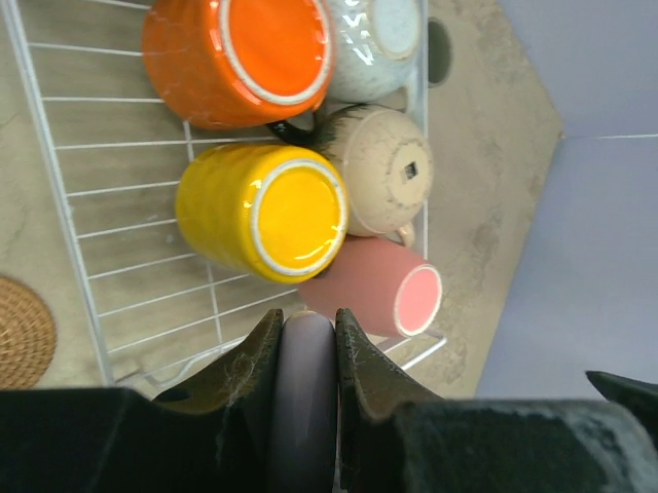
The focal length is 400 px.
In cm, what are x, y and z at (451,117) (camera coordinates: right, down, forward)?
(15.9, -17.8, 53.7)

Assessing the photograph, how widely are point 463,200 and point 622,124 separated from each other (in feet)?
1.303

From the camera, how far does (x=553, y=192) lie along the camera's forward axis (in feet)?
2.616

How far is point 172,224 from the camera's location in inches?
12.50

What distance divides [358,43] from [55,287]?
0.259 meters

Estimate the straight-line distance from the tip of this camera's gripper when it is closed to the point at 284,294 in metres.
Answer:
0.255

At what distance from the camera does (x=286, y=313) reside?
0.406 m

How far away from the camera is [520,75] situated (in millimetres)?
641

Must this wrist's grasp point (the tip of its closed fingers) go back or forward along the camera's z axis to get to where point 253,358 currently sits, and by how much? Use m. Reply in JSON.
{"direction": "back", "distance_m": 0.053}

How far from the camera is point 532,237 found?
795mm

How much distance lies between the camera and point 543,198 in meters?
0.806

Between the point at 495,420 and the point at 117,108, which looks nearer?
the point at 495,420

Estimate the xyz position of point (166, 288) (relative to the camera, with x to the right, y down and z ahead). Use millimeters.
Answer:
(-136, 31, 323)

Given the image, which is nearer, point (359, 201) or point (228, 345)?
point (359, 201)

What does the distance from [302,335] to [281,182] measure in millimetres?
129

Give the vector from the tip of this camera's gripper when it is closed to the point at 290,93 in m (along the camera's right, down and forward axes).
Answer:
(-0.016, -0.110, 0.070)

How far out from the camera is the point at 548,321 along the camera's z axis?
726mm

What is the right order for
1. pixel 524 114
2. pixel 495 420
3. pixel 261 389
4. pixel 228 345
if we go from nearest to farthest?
pixel 495 420, pixel 261 389, pixel 228 345, pixel 524 114

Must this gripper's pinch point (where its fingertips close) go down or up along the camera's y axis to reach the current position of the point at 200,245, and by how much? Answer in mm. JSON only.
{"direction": "up", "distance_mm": 27}

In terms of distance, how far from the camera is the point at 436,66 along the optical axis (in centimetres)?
43.4

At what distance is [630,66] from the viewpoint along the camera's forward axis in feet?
1.953

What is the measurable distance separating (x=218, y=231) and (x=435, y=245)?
392mm

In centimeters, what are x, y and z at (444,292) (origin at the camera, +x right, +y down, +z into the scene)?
(16.7, 6.4, 60.3)

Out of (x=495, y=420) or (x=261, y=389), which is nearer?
(x=495, y=420)

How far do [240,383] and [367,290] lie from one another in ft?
0.699

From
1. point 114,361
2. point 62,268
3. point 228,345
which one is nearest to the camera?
point 62,268

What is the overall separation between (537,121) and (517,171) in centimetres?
10.3
